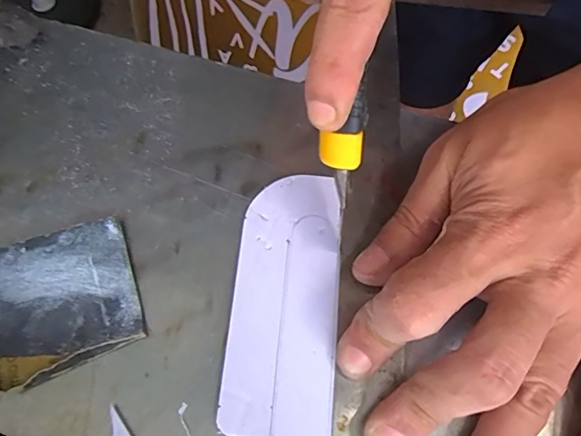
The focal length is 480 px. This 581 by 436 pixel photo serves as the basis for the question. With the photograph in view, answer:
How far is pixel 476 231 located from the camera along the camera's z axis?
16.4 centimetres

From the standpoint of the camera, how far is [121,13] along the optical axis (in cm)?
128.3

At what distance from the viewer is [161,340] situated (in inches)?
7.56

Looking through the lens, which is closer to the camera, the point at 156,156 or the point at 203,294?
the point at 203,294

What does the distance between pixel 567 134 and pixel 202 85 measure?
16.1cm

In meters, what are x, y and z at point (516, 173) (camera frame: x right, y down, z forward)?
(0.079, -0.015, 0.172)

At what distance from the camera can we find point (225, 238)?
0.684 feet

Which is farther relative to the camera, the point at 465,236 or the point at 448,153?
the point at 448,153

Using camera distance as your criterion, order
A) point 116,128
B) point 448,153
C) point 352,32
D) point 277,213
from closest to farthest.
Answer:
point 352,32, point 448,153, point 277,213, point 116,128

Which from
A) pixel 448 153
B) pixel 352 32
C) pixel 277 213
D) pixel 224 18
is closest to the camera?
pixel 352 32

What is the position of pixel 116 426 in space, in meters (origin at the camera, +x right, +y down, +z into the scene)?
(-0.067, 0.080, 0.179)

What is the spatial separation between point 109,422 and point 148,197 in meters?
0.096

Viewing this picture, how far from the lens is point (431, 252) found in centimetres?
16.6

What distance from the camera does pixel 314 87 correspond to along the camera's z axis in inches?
6.50

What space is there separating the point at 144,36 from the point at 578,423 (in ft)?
3.316

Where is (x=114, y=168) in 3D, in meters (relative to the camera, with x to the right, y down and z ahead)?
(-0.084, -0.024, 0.223)

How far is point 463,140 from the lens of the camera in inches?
7.35

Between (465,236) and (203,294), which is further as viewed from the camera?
(203,294)

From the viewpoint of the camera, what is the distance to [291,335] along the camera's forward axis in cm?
18.9

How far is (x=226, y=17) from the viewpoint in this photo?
0.937 meters

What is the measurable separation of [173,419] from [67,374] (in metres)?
0.047

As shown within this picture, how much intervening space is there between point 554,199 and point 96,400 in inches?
7.22

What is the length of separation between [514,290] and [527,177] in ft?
0.131
